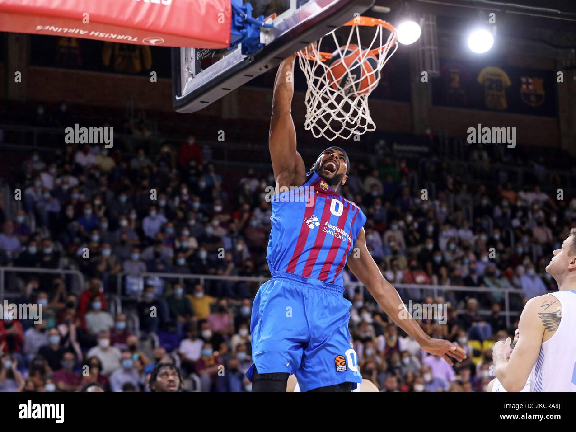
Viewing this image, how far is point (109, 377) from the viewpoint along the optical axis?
33.6 ft

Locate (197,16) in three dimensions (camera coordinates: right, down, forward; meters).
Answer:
(-0.53, -1.17, 4.72)

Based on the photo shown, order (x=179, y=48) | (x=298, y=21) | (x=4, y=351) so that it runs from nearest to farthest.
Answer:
1. (x=298, y=21)
2. (x=179, y=48)
3. (x=4, y=351)

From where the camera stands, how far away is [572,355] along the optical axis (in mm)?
3857

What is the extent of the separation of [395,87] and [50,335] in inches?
495

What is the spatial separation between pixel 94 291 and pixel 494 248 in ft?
27.2

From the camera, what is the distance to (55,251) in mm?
11890

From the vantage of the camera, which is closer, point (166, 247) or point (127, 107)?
point (166, 247)

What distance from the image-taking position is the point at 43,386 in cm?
955

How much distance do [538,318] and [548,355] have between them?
7.7 inches

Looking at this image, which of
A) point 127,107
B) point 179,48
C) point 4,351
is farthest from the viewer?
point 127,107

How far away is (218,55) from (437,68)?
14067mm

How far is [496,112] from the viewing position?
21.3 metres

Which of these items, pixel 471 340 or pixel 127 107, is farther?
pixel 127 107

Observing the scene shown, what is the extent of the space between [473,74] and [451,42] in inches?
46.9

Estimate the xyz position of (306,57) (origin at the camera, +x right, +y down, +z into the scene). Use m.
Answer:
(0.13, -1.12, 5.68)

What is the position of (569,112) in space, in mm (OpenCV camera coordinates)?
(7756, -2852, 21985)

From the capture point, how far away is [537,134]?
2174cm

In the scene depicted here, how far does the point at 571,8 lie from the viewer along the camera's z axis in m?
16.3

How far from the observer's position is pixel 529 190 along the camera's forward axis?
60.3 ft

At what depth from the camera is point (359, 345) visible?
11529mm

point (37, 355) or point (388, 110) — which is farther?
point (388, 110)
